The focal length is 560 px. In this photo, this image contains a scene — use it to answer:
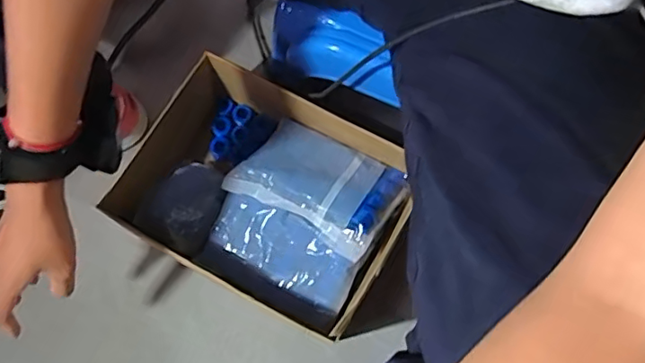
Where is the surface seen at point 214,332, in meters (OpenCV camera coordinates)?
(-0.135, 0.189, 0.694)

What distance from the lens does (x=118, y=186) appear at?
2.019 ft

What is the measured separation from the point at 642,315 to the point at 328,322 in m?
0.45

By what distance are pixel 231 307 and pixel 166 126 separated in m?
0.24

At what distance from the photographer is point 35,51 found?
14.68 inches

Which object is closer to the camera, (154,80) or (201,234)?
(201,234)

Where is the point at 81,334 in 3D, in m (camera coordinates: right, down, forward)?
(-0.300, 0.191, 0.692)

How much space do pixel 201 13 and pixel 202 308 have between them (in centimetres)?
38.6

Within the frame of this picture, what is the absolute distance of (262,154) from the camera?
64.7cm

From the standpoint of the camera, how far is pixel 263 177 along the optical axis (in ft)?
2.07

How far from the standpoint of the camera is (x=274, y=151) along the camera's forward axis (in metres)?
0.65

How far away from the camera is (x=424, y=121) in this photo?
0.41 meters

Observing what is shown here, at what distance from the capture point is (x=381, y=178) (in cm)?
64.5

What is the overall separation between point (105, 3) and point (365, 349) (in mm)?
485

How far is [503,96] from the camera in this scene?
1.159ft

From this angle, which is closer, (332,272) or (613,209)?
(613,209)

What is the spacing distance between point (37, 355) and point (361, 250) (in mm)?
416

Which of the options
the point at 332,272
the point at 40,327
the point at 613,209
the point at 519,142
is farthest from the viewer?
the point at 40,327

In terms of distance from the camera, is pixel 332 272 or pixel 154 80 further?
pixel 154 80

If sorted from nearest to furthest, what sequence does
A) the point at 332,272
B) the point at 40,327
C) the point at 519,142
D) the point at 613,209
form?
the point at 613,209 → the point at 519,142 → the point at 332,272 → the point at 40,327

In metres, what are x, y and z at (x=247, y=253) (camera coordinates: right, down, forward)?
(-0.086, 0.083, 0.638)

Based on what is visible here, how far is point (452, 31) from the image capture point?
1.393ft

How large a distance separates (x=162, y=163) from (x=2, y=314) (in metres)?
0.24
